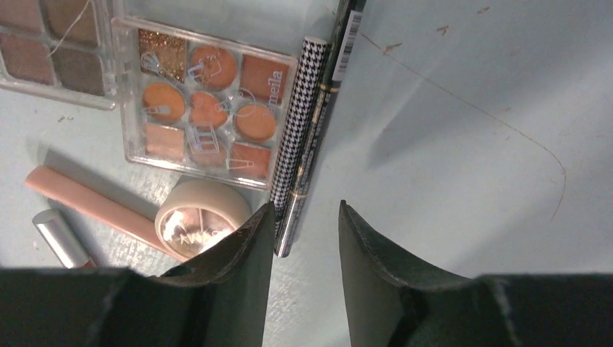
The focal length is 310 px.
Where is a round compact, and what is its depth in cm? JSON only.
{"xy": [203, 212], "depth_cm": 16.1}
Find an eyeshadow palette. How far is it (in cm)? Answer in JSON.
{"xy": [205, 86], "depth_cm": 13.3}
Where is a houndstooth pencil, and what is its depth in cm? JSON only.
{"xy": [314, 45], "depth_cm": 12.1}
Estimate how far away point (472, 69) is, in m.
0.130
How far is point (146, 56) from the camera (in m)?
0.127
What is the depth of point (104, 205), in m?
0.169
